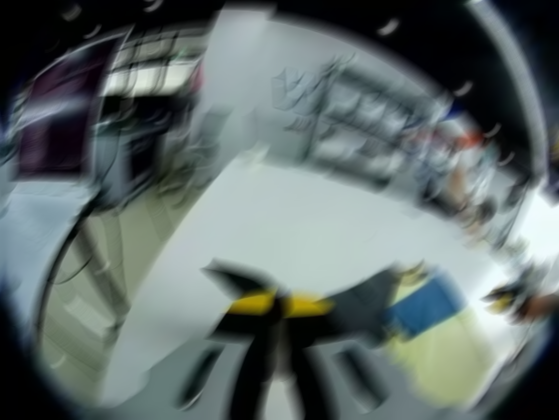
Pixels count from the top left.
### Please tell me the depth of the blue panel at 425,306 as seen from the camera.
28.1 cm.

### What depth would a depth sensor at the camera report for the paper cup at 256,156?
77.8 cm.

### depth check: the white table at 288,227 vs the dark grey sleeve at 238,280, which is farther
The white table.

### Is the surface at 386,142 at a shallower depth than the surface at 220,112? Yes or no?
No.

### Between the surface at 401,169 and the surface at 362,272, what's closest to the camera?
The surface at 362,272.

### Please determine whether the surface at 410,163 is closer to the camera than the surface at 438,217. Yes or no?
No.

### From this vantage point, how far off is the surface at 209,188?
53.9 cm.

